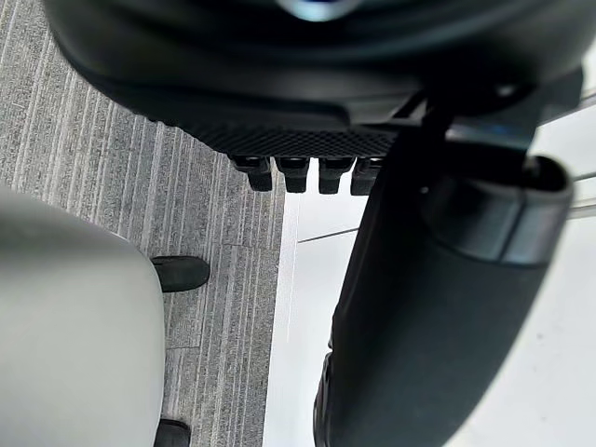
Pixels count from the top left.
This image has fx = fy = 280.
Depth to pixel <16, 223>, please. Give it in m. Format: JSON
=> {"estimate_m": 0.149}
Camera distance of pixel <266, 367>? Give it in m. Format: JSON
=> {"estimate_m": 0.617}
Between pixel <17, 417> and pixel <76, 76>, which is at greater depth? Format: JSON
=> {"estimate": "pixel <76, 76>"}
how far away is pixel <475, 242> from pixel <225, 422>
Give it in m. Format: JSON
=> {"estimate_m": 0.686}
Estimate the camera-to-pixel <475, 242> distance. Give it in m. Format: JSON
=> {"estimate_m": 0.039}
